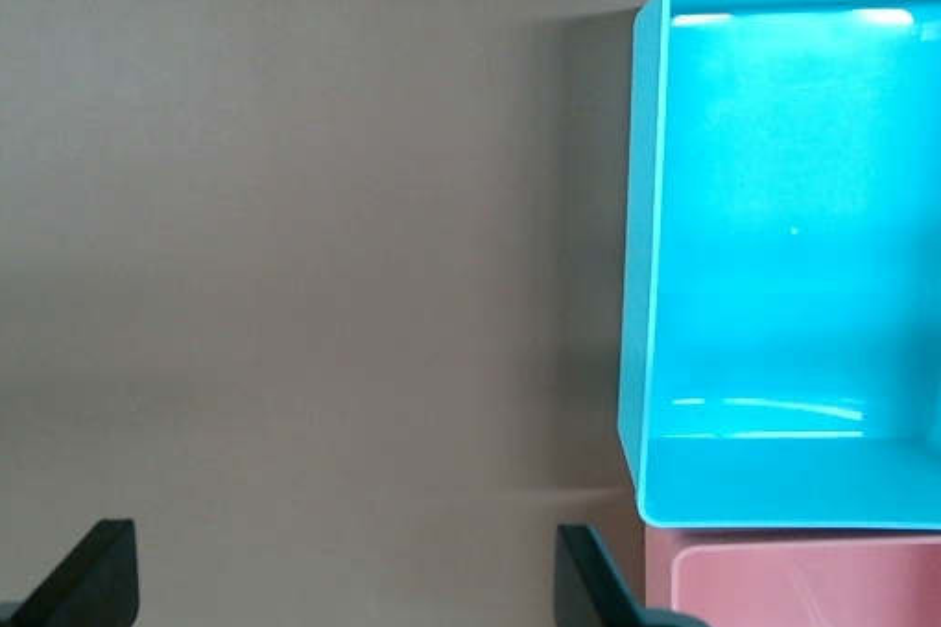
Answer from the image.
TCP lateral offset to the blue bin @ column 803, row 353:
Right by 29.5 centimetres
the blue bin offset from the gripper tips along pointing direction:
32.6 centimetres
